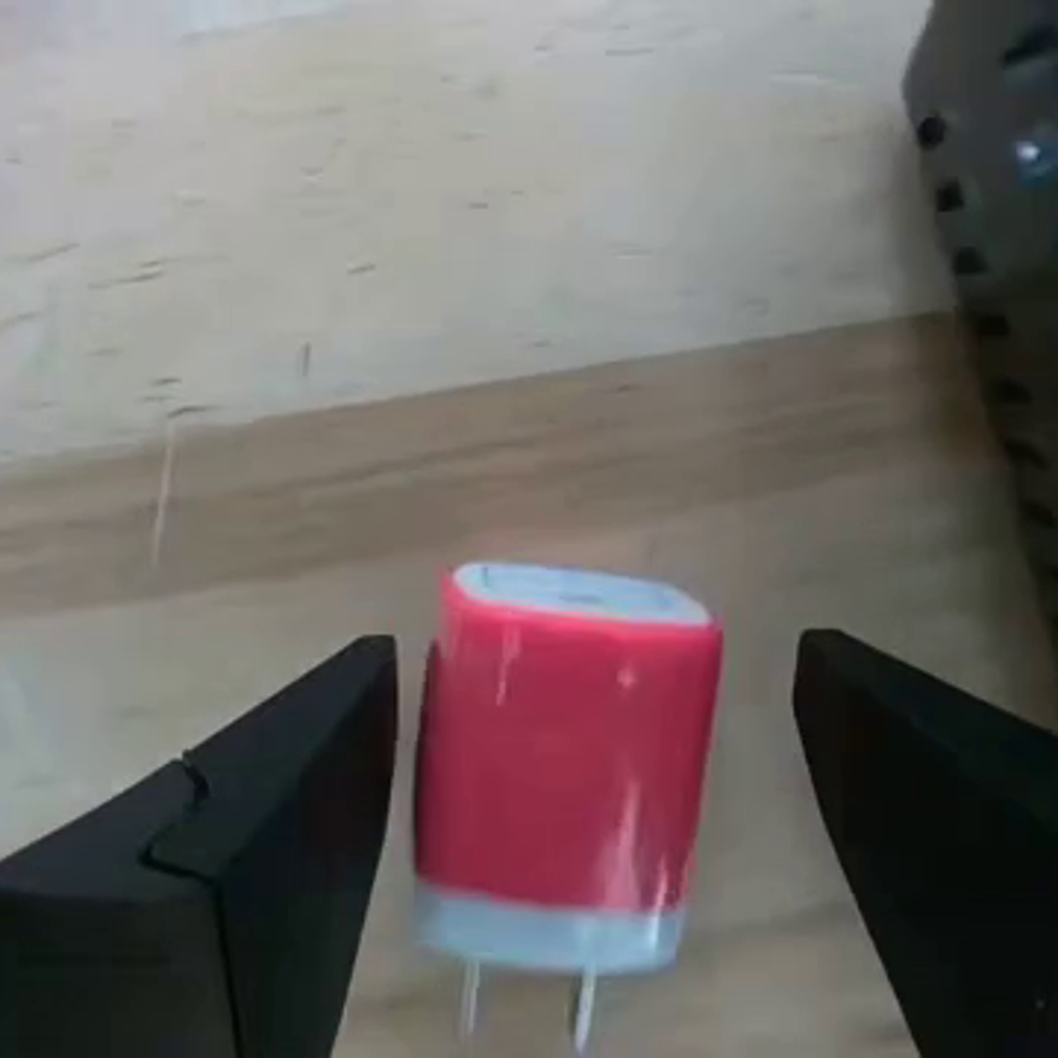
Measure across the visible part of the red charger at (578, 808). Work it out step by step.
Actual size ~ 2.7 cm
Opposite edges: (418, 788), (695, 824)
Size in pixels = sqrt((695 - 418)**2 + (824 - 788)**2) = 279 px
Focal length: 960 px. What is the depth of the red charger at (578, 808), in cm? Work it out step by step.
Distance from the camera = focal length * actual size / size in pixels = 960 * 2.7 / 279 = 9.3 cm
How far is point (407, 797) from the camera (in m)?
0.120
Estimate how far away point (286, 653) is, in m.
0.118
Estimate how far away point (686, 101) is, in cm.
10.9
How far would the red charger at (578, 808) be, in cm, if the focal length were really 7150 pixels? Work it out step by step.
Distance from the camera = focal length * actual size / size in pixels = 7150 * 2.7 / 279 = 69.2 cm
